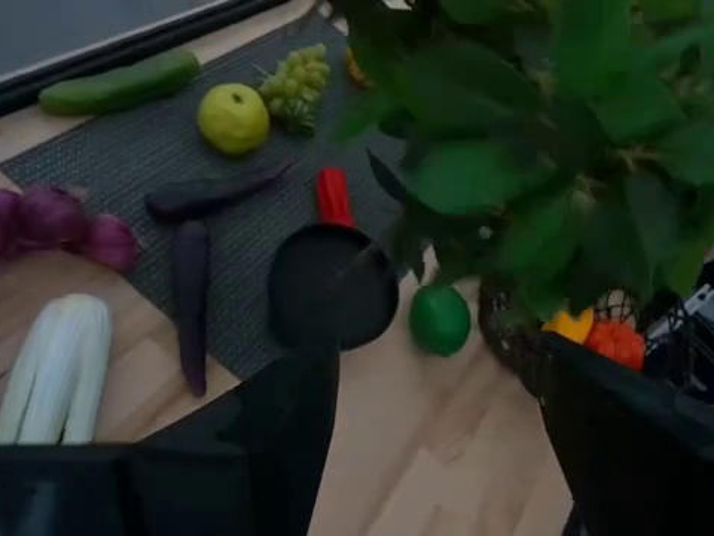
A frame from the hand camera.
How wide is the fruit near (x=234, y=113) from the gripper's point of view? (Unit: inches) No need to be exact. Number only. 3
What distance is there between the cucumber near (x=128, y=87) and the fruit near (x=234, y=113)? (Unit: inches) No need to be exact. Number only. 4
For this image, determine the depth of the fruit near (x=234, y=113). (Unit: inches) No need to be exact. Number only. 20
